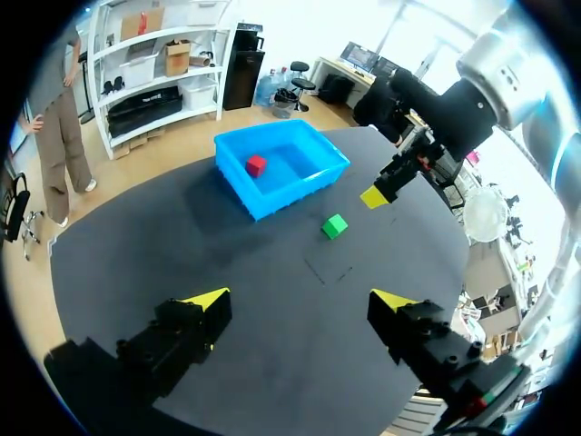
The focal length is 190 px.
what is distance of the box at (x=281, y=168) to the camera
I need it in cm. approximately 39.9 centimetres
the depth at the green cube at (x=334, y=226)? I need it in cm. approximately 33.1 centimetres
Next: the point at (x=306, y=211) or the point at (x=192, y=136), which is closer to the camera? the point at (x=306, y=211)
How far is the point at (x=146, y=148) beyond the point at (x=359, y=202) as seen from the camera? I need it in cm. approximately 67.4 centimetres
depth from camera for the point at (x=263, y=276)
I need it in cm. approximately 27.6 centimetres
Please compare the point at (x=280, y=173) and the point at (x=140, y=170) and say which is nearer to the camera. the point at (x=280, y=173)
